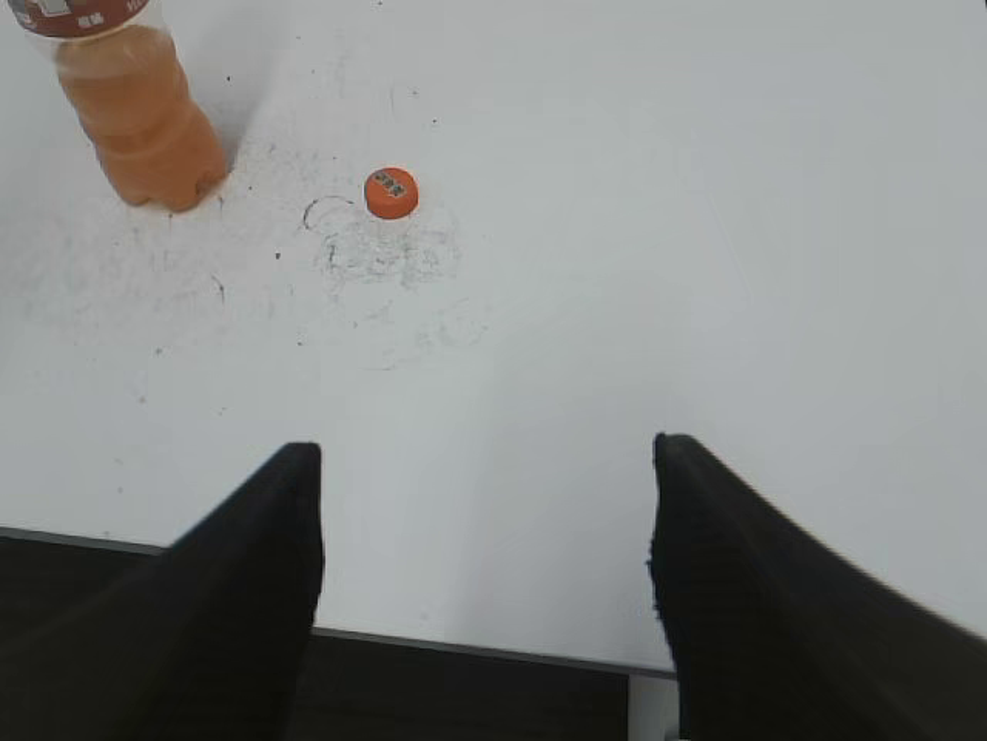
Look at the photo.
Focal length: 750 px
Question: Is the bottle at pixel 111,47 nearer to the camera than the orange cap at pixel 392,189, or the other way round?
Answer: The bottle

